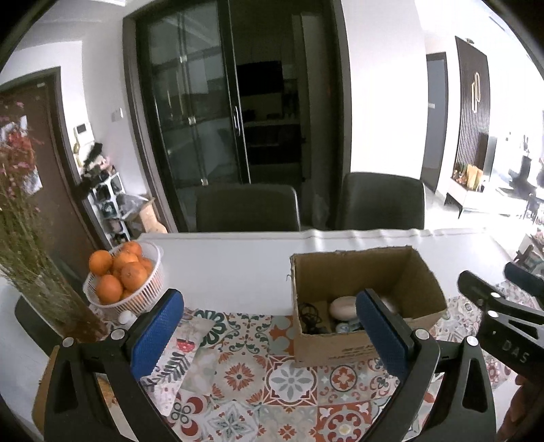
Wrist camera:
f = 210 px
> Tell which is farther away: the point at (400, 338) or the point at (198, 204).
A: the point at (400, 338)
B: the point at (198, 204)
B
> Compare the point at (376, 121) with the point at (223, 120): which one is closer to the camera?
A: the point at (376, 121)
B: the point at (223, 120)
A
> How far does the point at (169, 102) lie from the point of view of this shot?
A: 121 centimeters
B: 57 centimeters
A
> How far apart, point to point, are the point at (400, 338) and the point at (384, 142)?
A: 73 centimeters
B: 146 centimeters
B
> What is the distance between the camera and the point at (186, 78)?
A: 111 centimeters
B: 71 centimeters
A
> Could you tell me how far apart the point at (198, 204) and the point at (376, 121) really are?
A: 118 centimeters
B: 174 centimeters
A
